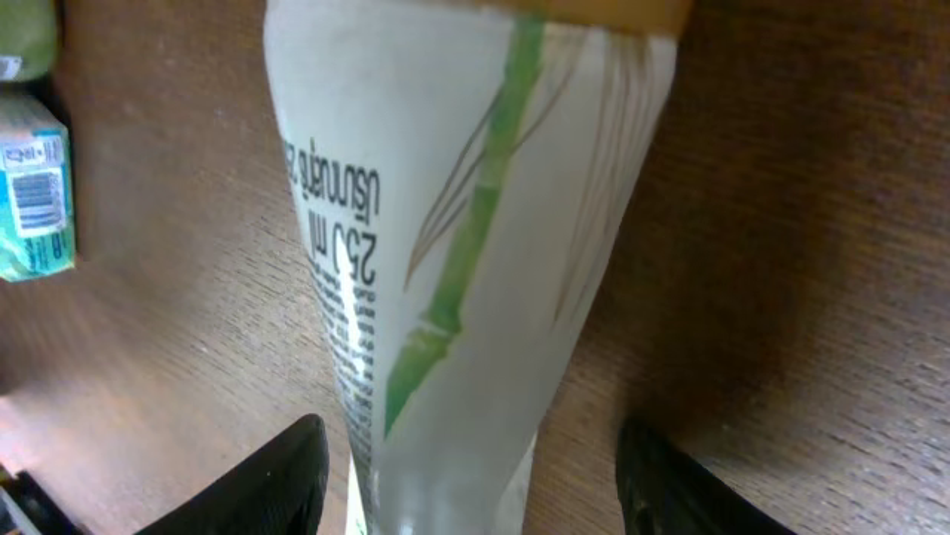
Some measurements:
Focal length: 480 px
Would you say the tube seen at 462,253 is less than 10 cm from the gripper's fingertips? yes
